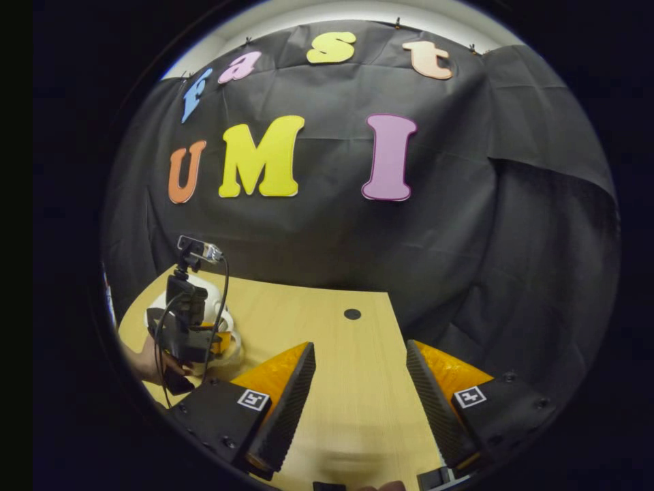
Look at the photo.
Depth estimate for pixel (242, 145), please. roughly 28.1 inches
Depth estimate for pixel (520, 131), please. roughly 18.1 inches
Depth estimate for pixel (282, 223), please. roughly 29.8 inches
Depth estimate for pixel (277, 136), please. roughly 26.4 inches
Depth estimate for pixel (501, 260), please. roughly 26.6 inches
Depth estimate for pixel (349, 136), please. roughly 24.9 inches
